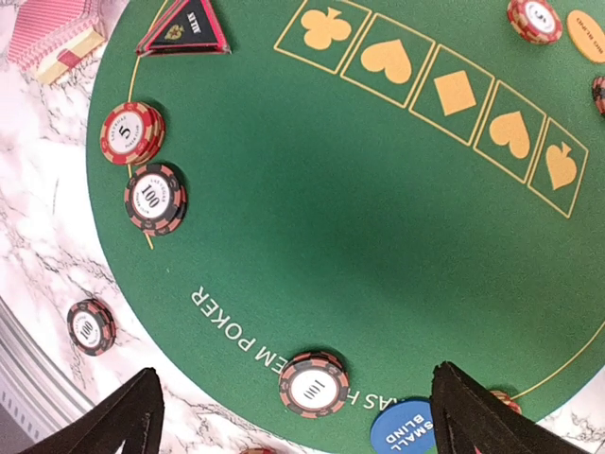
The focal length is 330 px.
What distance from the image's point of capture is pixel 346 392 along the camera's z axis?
0.168 meters

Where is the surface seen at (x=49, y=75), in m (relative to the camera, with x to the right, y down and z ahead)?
(-0.194, -0.118, 0.188)

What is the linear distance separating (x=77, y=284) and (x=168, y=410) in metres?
0.110

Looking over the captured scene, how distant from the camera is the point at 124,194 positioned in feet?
0.623

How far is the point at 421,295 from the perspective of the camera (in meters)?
0.175

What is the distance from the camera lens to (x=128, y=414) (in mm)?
70

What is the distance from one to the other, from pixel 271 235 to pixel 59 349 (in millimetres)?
199

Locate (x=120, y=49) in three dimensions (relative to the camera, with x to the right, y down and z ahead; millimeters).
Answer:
(-128, -128, 192)

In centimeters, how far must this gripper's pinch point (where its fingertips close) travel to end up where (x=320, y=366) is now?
8.2

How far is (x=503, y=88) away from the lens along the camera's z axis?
0.169m

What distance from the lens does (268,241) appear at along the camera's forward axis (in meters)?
0.182

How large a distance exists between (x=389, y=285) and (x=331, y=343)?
0.048 m

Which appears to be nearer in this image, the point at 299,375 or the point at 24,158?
the point at 299,375

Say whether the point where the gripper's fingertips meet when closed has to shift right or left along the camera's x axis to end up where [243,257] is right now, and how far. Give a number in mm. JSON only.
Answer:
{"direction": "left", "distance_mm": 30}

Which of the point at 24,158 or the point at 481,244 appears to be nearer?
the point at 481,244

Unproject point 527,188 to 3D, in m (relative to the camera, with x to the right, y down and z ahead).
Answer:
(0.147, -0.023, 0.169)

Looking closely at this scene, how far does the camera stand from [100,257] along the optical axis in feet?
0.638

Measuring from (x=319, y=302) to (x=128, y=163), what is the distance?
0.140 m

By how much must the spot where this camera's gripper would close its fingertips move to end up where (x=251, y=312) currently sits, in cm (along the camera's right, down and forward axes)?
(-2.6, -0.1, 9.0)

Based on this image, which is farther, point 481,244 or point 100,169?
point 100,169

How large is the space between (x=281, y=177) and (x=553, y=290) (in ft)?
0.635

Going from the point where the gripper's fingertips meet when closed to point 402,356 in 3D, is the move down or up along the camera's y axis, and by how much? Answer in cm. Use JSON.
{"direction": "down", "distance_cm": 2.6}

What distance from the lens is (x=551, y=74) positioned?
0.542ft

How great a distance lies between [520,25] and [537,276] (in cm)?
17.2

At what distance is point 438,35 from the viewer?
0.173m
